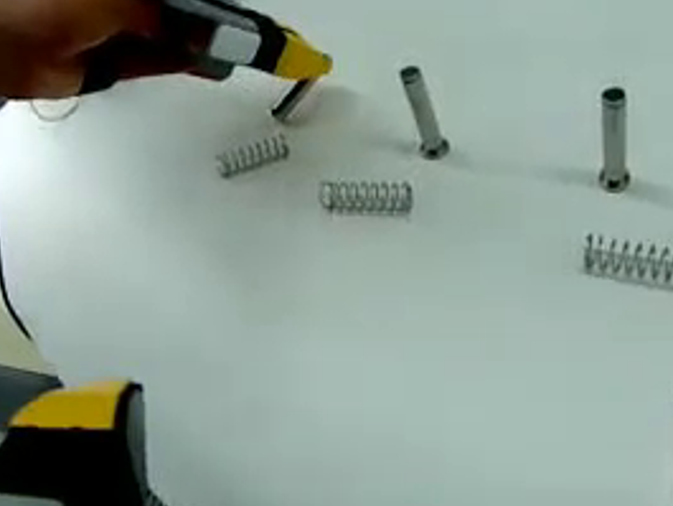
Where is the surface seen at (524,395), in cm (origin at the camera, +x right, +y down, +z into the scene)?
(7.3, 6.1, 20.4)

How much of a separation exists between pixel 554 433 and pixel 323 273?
0.14 meters

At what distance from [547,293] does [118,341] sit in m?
0.24

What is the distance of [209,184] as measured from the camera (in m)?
0.36

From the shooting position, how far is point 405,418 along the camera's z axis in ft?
0.72

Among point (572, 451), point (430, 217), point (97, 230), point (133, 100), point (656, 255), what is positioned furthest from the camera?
point (133, 100)

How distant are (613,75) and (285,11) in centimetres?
33.9

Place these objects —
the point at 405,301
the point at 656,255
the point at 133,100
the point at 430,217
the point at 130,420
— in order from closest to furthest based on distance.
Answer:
the point at 130,420
the point at 656,255
the point at 405,301
the point at 430,217
the point at 133,100

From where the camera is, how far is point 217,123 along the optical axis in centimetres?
40.9

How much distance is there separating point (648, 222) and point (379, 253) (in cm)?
13.6

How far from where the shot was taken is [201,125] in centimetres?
41.6

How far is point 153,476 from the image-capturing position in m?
0.24

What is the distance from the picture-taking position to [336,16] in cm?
45.4

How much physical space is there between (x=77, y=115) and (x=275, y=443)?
18.10 inches

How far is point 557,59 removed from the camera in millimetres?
314

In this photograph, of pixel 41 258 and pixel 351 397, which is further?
pixel 41 258

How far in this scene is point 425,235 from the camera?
0.890ft

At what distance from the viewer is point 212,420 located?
25.0 centimetres

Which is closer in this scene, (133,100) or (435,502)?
(435,502)

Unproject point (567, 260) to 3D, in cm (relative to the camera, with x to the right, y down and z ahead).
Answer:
(10.5, 0.7, 23.1)

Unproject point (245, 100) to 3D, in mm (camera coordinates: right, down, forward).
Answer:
(-76, -120, 415)

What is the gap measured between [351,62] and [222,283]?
204 mm

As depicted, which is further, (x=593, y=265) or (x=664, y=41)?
(x=664, y=41)
